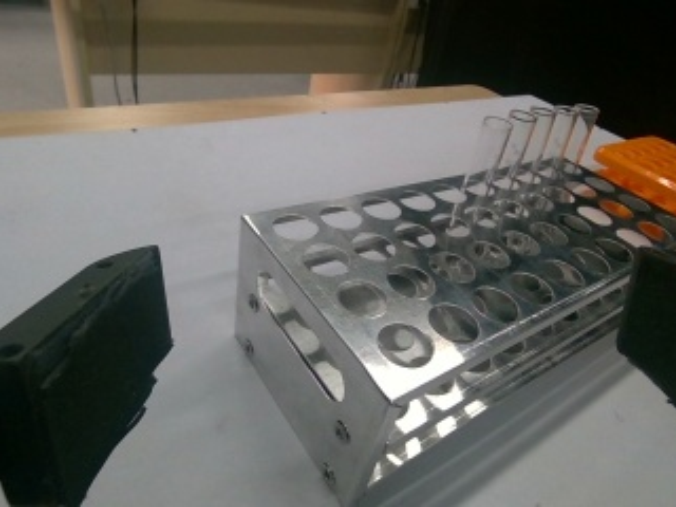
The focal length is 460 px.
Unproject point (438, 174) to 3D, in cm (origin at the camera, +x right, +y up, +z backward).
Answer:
(9.5, 7.5, -43.4)

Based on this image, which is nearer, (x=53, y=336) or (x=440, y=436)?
(x=53, y=336)

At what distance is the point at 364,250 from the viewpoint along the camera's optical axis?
190mm

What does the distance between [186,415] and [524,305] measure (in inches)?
5.82

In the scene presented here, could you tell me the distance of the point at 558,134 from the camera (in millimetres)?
271

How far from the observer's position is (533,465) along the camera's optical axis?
205 millimetres

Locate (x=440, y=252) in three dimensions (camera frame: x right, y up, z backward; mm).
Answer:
(44, 0, -198)

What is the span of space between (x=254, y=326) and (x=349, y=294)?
0.063 meters

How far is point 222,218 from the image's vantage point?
1.038 feet

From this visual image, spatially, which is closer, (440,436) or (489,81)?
(440,436)

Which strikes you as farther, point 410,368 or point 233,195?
point 233,195

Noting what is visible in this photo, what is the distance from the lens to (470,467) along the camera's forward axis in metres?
0.199

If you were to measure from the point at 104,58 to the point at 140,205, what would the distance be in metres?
1.337

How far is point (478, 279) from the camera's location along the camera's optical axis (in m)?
0.187

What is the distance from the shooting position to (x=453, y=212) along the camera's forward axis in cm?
22.7

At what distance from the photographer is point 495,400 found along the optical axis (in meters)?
0.208

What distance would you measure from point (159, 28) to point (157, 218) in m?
1.376
